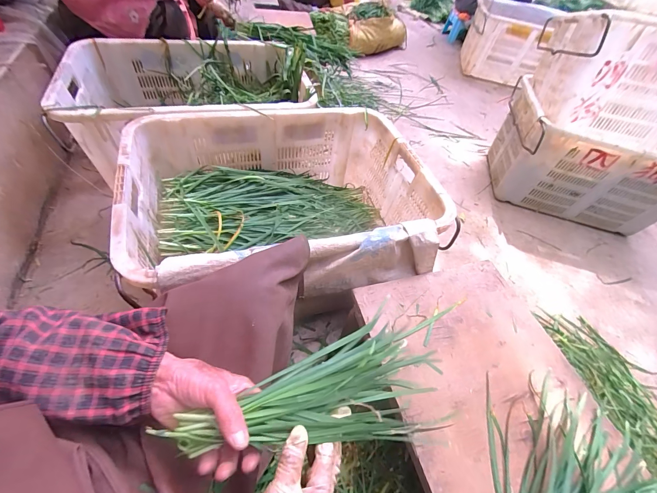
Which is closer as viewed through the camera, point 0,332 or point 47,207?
point 0,332

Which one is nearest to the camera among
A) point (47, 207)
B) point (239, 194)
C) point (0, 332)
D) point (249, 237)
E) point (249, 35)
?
point (0, 332)

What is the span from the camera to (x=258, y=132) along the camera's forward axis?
809mm

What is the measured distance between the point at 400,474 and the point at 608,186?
3.865ft

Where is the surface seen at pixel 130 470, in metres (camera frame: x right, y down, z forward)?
(-0.227, 0.257, 0.335)

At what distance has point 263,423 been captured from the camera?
317 mm

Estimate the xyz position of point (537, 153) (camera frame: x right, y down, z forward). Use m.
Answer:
(0.746, -0.331, 1.044)

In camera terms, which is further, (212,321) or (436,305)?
(436,305)

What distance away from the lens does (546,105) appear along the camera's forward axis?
1043 mm

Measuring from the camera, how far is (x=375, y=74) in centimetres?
187.1

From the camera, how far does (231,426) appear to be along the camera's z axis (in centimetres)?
29.8

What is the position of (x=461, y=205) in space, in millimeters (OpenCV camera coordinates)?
(553, -170, 1216)

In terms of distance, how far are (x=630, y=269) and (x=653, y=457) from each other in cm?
67.2

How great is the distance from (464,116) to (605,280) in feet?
3.60

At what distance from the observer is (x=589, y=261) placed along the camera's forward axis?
109.5 centimetres

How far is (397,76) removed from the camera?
6.275 feet

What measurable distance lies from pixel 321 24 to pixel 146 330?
2.02 m

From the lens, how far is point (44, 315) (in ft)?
1.10

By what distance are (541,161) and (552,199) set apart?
0.18 m

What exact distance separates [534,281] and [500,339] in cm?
59.1

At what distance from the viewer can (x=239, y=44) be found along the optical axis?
3.265ft

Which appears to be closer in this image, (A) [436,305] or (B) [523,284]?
(A) [436,305]

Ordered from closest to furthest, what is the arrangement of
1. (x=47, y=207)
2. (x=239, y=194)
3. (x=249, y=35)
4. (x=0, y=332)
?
(x=0, y=332), (x=239, y=194), (x=47, y=207), (x=249, y=35)
